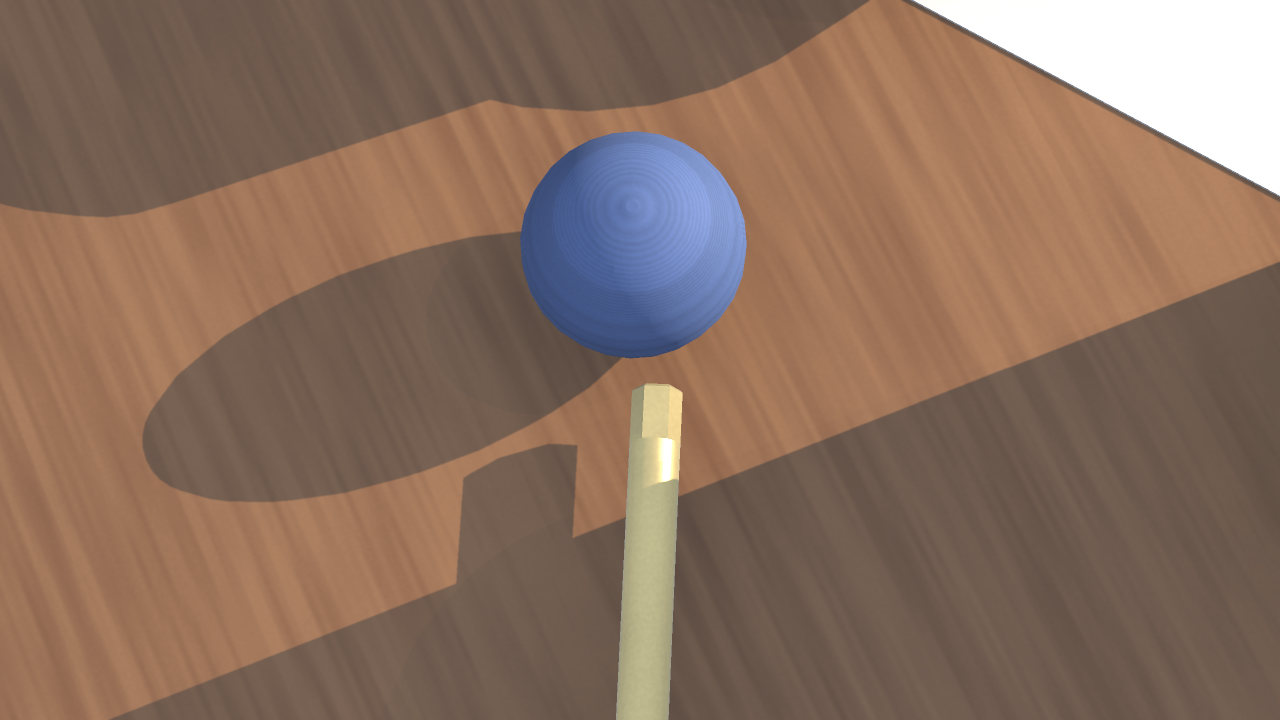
Prompt: The ball at pixel column 633, row 244 is how far from the camera?
Response: 0.413 m.

Prompt: How far is the spot at column 2, row 207 from me, looking through this camera?
Response: 0.458 m.

Prompt: camera to the spot at column 806, row 462 distance pls
Response: 0.442 m.

Prompt: Estimate the distance that separates the spot at column 546, row 143 and the ball at pixel column 633, row 244.
Response: 0.054 m.

Prompt: What depth does the camera see the spot at column 547, row 211 at?
Response: 0.421 m.

Prompt: Quick one: depth of the spot at column 1158, row 146?
Response: 0.458 m.

